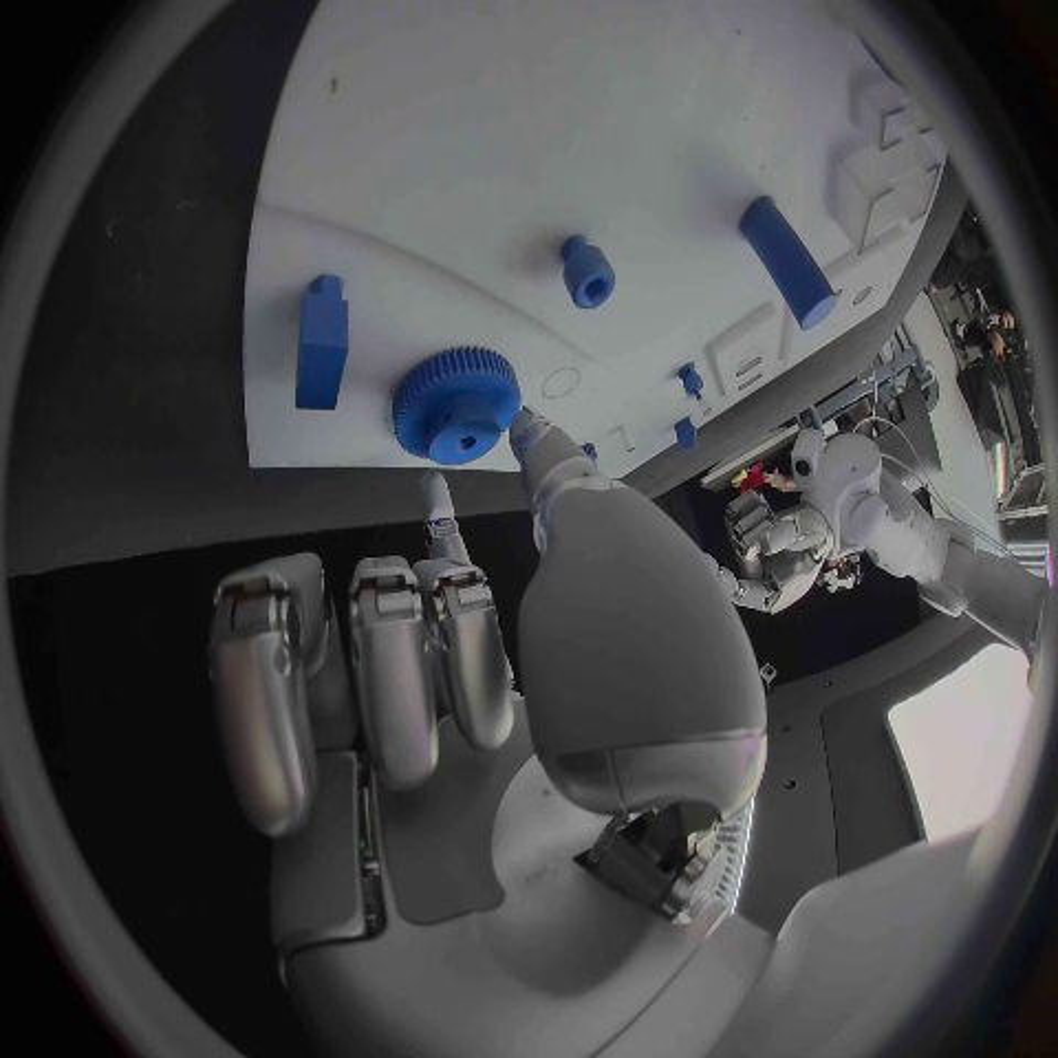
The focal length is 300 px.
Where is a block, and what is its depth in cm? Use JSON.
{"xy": [322, 344], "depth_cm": 5.6}
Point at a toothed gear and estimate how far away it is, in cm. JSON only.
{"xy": [457, 408], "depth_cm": 11.4}
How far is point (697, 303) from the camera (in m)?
0.104
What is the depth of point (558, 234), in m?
0.065
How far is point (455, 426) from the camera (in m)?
0.115
